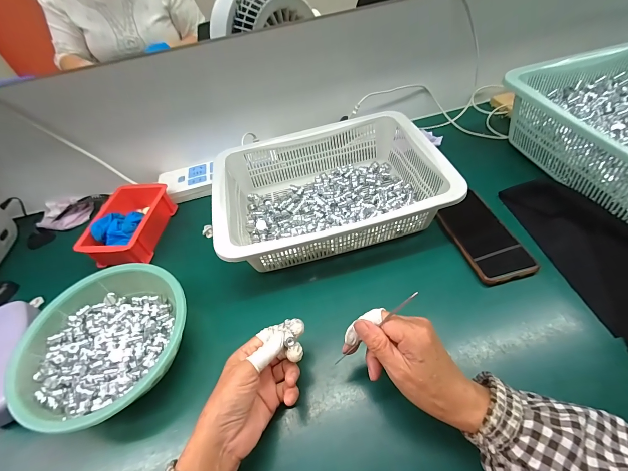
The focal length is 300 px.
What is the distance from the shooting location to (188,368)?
0.39 meters

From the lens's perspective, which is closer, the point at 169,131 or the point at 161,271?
the point at 161,271

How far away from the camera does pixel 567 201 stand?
42.3cm

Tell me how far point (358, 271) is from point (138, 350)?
0.977ft

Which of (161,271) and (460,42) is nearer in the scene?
(161,271)

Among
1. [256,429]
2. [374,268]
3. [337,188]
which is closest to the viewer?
[256,429]

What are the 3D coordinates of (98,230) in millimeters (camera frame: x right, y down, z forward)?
(-338, -8, 469)

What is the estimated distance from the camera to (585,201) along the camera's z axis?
412 mm

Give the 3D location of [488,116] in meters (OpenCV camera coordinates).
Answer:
(0.360, -0.245, 0.619)

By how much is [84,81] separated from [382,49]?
54.6cm

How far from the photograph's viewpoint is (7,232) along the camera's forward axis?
0.55m

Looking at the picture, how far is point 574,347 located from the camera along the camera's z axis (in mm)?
325

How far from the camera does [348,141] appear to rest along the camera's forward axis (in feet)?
1.85

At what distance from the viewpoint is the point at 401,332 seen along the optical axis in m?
0.25

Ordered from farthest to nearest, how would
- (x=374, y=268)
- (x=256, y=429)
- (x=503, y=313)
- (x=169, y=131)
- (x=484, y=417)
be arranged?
1. (x=169, y=131)
2. (x=374, y=268)
3. (x=503, y=313)
4. (x=256, y=429)
5. (x=484, y=417)

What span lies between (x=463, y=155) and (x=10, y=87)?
76.0cm

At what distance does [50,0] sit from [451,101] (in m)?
1.16

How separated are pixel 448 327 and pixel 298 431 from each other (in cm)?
20.5

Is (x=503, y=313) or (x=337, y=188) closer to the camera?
(x=503, y=313)

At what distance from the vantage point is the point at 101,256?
0.47 m

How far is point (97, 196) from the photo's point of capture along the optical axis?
2.000ft

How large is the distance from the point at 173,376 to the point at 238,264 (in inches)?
6.62

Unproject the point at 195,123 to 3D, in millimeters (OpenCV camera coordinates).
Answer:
(-242, -231, 615)
